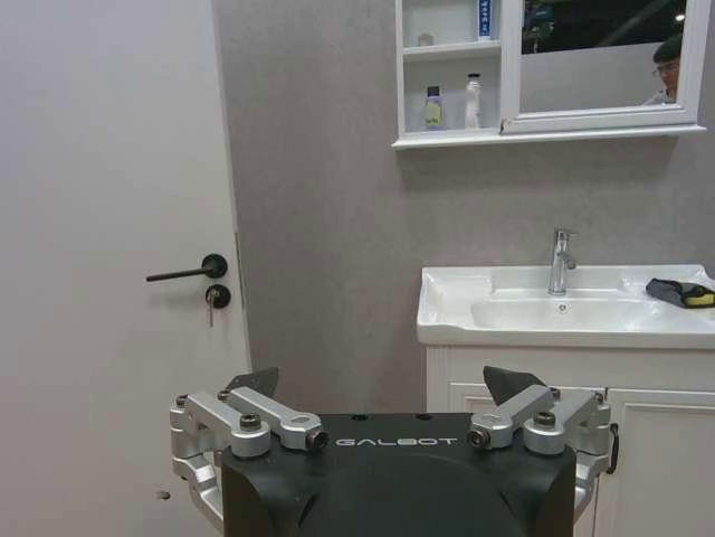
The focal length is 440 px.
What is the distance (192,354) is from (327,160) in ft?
2.40

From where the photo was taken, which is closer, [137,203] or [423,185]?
[137,203]

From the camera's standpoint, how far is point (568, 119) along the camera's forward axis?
3.730ft

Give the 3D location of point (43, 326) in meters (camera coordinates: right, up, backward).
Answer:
(-0.664, -0.110, -0.920)

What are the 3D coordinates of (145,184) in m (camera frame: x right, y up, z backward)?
(-0.423, 0.179, -0.872)

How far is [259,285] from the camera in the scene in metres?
1.51

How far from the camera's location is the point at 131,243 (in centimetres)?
89.5

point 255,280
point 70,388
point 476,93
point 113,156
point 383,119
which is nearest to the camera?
point 113,156

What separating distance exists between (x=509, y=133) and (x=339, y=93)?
519mm

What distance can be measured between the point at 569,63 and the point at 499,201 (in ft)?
1.31

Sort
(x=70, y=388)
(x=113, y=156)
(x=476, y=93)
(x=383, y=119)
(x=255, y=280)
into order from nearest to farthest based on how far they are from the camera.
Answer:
1. (x=113, y=156)
2. (x=70, y=388)
3. (x=476, y=93)
4. (x=383, y=119)
5. (x=255, y=280)

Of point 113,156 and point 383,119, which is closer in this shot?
point 113,156

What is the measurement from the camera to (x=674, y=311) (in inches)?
44.13

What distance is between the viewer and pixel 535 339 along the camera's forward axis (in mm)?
921

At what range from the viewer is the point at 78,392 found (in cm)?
95.3

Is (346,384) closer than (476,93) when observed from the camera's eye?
No

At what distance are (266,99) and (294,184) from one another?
273 mm

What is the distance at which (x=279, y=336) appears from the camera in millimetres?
1543

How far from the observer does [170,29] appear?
2.663 feet

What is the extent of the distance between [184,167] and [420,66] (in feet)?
2.53

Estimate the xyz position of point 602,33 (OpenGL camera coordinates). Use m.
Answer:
(0.623, 0.614, -1.113)

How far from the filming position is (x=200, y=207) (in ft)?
2.89

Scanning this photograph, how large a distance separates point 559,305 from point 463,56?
2.475 feet
